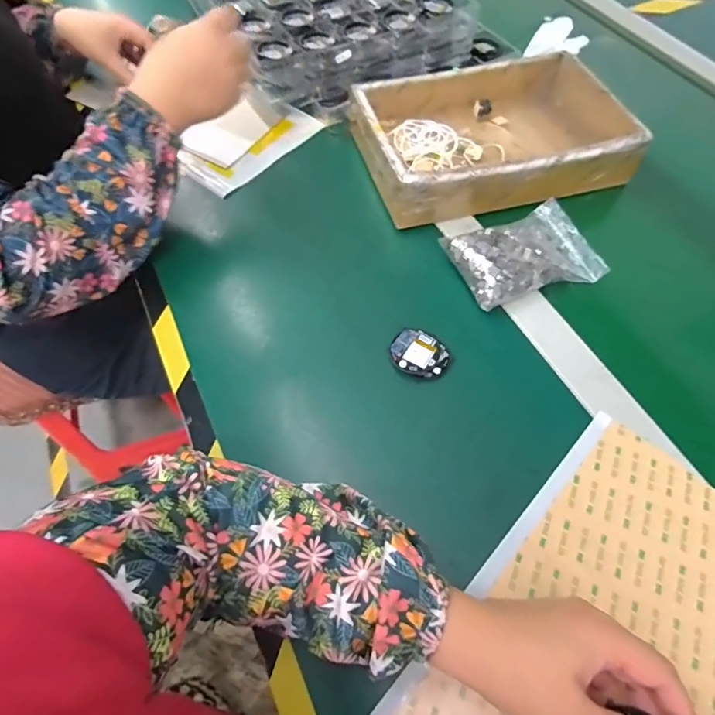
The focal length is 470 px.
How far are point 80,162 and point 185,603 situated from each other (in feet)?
1.224

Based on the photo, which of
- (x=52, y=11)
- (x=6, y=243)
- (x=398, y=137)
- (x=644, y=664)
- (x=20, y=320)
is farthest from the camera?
(x=52, y=11)

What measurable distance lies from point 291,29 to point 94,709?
2.339 feet

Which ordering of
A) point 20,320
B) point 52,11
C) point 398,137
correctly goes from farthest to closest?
1. point 52,11
2. point 398,137
3. point 20,320

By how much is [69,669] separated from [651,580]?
0.349m

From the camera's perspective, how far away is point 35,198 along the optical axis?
15.53 inches

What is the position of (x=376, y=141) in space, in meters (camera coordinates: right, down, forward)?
(0.020, -0.223, 0.483)

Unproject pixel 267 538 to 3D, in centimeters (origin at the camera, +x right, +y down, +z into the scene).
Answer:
(-5.3, 10.7, 27.7)

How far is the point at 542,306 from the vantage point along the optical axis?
0.437 m

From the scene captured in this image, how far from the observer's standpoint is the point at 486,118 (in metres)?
0.569

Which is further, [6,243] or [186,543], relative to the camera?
[6,243]

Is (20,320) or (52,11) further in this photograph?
(52,11)

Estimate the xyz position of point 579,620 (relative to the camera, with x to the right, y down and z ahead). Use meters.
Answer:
(0.121, 0.143, 0.254)

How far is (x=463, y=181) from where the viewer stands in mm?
452

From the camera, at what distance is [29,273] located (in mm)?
401

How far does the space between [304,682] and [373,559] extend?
0.106 meters

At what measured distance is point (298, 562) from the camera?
274mm

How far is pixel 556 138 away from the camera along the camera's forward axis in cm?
59.8

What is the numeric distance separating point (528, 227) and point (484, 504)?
27.4 centimetres

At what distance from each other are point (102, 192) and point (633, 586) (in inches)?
20.67

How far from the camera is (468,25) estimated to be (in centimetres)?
62.4

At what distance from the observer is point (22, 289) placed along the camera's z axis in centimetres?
40.5

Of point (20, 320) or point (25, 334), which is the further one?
point (25, 334)
